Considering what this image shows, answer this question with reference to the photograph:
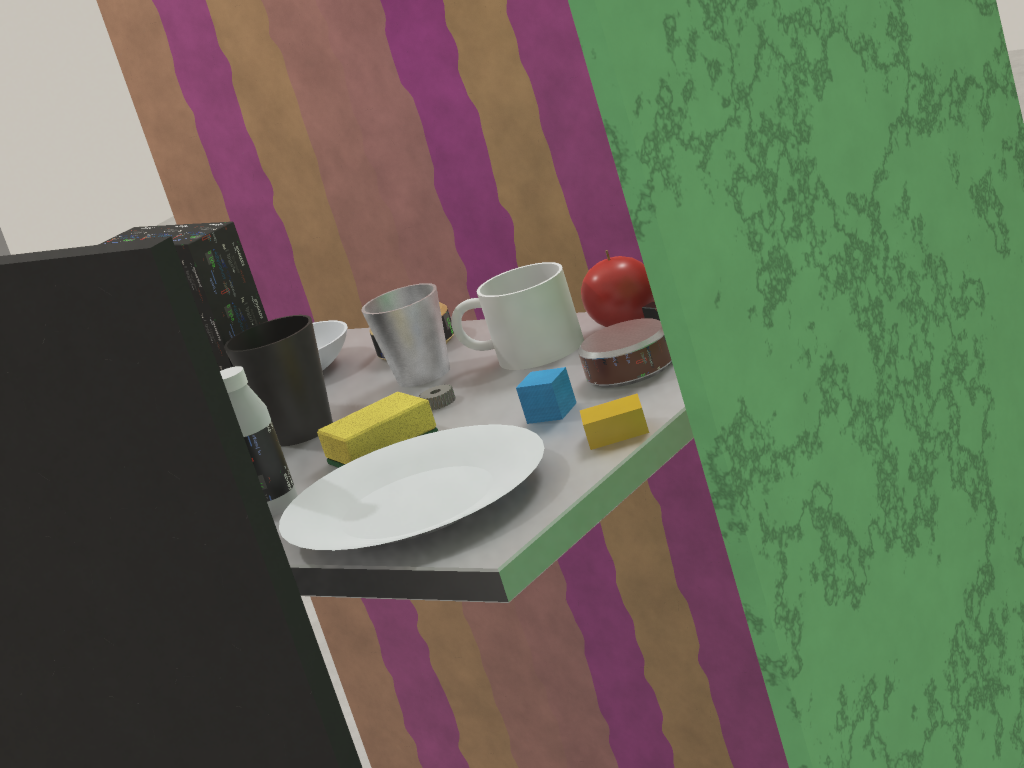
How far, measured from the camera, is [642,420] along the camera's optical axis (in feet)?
5.937

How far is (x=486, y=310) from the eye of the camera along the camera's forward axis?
6.800 feet

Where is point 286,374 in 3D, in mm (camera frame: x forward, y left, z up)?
(2032, 213, 9)

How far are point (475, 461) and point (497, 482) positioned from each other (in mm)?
68

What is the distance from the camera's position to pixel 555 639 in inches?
111.10

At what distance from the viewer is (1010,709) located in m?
1.779

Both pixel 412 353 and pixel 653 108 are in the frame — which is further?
pixel 412 353

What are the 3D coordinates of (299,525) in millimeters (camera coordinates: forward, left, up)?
(1807, 179, -119)

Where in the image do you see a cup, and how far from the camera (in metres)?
(410, 333), 2.097 metres

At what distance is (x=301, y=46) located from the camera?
262.8 centimetres

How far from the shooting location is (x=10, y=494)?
155.5 cm

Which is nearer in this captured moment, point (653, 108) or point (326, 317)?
point (653, 108)

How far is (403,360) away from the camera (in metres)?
2.112

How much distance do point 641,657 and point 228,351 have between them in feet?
2.997

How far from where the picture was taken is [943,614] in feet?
5.549

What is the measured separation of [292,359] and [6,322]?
57.6 cm

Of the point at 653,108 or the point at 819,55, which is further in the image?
the point at 819,55

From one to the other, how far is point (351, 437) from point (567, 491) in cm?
26.5
